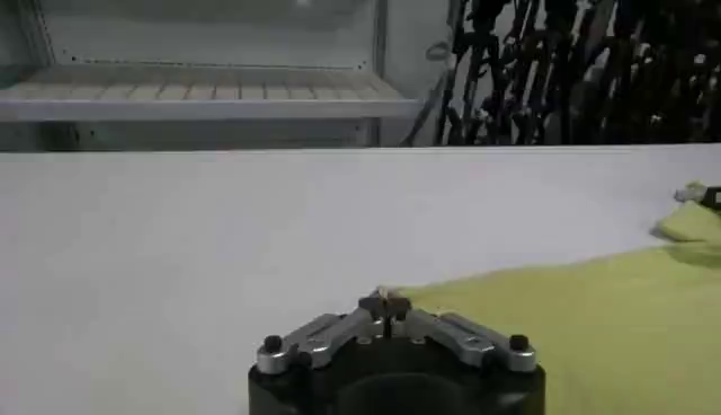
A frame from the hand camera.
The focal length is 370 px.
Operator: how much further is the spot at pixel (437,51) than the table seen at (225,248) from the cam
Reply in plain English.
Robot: Subtracting the depth of the table seen at (225,248) from that of the spot at pixel (437,51) gives 949 millimetres.
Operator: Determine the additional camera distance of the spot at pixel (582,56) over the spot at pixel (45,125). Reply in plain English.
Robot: The camera's distance to the spot at pixel (582,56) is greater than its distance to the spot at pixel (45,125) by 304 millimetres.
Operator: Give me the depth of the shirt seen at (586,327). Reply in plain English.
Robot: In camera coordinates, the shirt seen at (586,327) has a depth of 229 millimetres.
